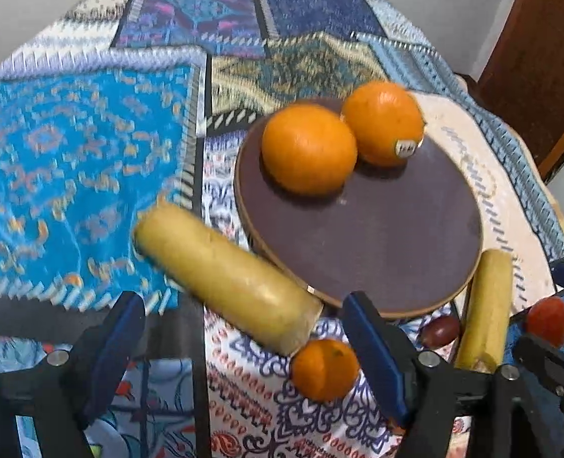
Question: Please give distance of the point at x=160, y=454 from the point at x=110, y=131.
A: 23.2 cm
B: 10.1 cm
C: 15.3 cm
D: 35.1 cm
Answer: A

Question: What's the distance from my viewpoint to the point at x=313, y=321?
A: 14.4 cm
B: 6.9 cm
Answer: A

Question: Tell me by how much the point at x=40, y=68 is farther from the camera than the point at x=314, y=186.
A: 9.3 cm
B: 4.6 cm
Answer: B

Question: What depth would a depth sensor at the camera report for the point at x=160, y=454?
A: 11.4 cm
B: 5.5 cm
C: 23.6 cm
D: 2.7 cm
Answer: A

Question: Checking: how far is the point at x=110, y=131 from my camera right now?
A: 60.4 cm
B: 101.4 cm
C: 21.4 cm
D: 36.0 cm
Answer: C

Question: The point at x=85, y=41 — depth?
A: 97.8 cm
B: 51.5 cm
C: 27.1 cm
D: 185.8 cm
Answer: C

